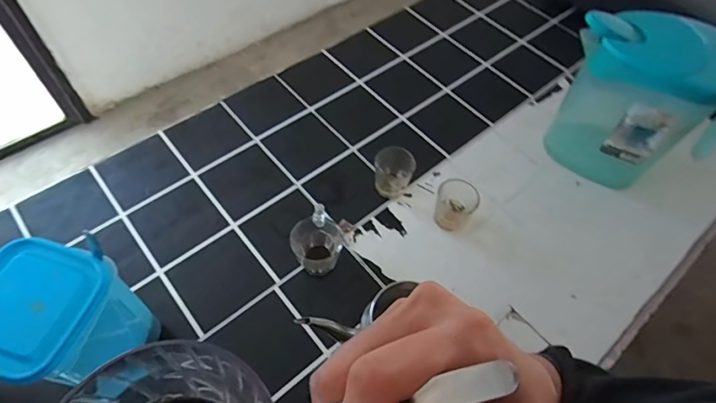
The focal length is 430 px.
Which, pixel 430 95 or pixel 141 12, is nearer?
pixel 430 95

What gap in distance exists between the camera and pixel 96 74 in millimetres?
1910

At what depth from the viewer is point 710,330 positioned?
148.3 centimetres

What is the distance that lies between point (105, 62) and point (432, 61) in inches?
66.36

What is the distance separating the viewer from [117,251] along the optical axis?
52.5 centimetres

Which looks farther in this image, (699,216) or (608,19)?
(699,216)

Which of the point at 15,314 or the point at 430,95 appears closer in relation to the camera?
the point at 15,314

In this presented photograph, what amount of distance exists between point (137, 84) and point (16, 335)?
202.1 cm

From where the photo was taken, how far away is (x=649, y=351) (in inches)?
60.41

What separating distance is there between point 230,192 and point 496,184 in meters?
0.363

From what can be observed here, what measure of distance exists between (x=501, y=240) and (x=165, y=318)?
0.406 m

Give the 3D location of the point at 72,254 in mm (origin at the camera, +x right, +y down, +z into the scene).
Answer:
(-229, 43, 347)

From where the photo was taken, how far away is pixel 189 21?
2.028m

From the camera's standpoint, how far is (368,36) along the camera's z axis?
2.537ft

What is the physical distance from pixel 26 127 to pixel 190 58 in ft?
2.503

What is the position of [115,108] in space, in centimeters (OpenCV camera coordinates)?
(-114.1, -43.7, 203.4)

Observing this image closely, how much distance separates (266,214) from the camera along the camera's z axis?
1.833 feet

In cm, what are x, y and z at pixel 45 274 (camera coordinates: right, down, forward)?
(-24.4, 5.7, 33.8)

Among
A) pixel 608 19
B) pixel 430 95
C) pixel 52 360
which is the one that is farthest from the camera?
pixel 430 95

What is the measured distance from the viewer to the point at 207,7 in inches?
81.11

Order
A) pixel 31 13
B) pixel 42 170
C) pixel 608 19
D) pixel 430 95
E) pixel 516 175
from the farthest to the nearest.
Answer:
pixel 42 170 → pixel 31 13 → pixel 430 95 → pixel 516 175 → pixel 608 19

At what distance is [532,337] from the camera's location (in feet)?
1.608

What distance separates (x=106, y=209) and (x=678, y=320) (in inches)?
69.36
